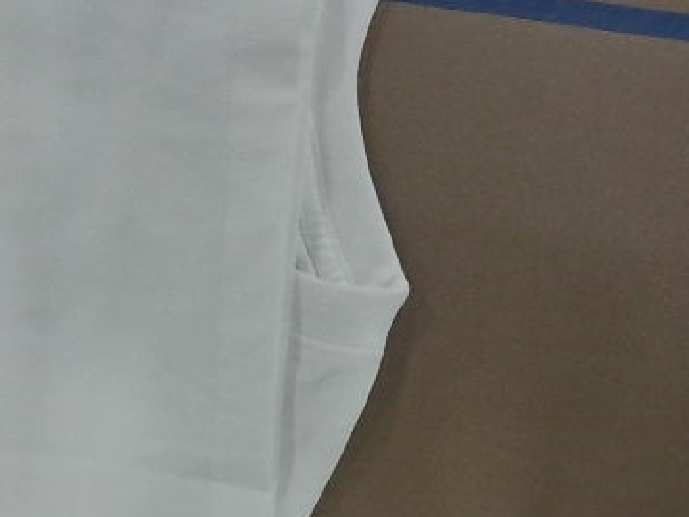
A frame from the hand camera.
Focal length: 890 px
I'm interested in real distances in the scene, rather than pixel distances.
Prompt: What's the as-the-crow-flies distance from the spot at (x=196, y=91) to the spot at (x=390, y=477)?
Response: 14.9 centimeters

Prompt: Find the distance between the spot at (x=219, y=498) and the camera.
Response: 29.5 centimeters

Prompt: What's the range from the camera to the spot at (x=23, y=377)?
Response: 30.4 centimeters

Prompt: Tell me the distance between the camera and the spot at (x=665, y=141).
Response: 30.4 centimeters

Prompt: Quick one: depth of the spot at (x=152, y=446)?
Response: 29.9 centimeters

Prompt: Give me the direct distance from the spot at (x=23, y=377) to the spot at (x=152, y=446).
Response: 5.0 centimeters

